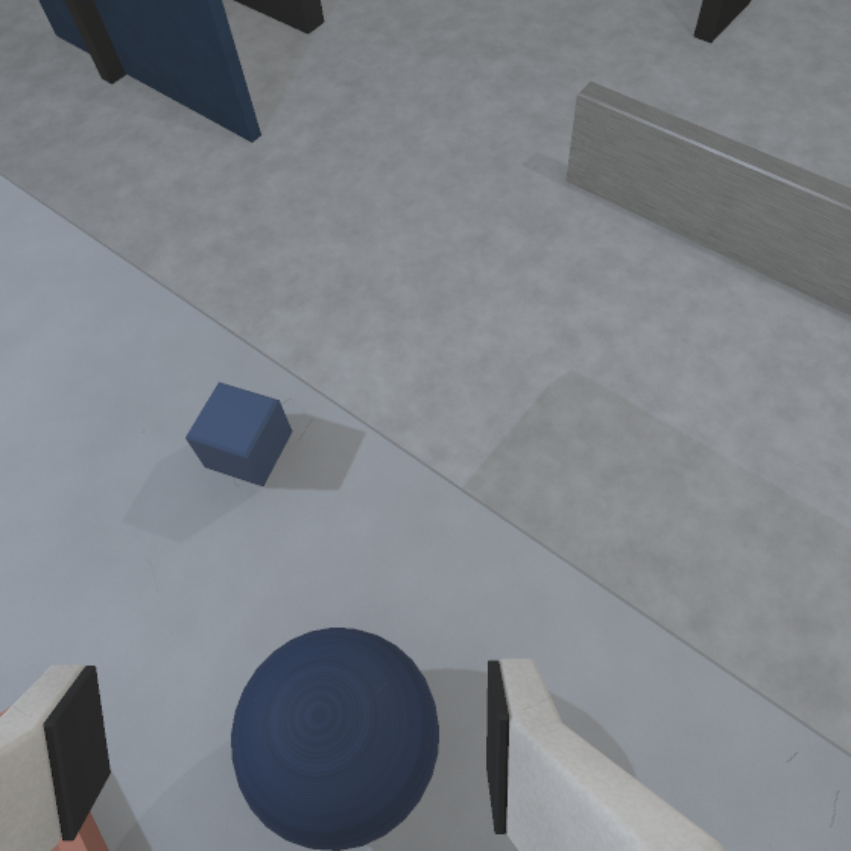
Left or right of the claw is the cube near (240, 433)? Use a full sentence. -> Horizontally, the cube near (240, 433) is offset from the gripper to the left.
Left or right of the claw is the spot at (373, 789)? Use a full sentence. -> Horizontally, the spot at (373, 789) is offset from the gripper to the right.
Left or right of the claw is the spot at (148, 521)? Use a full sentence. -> Horizontally, the spot at (148, 521) is offset from the gripper to the left.
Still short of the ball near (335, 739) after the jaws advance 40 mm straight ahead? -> Yes
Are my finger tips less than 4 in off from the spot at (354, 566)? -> No
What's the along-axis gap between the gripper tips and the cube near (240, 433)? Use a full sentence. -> The fingertips would draw even with the cube near (240, 433) after a forward move of 17.8 cm.
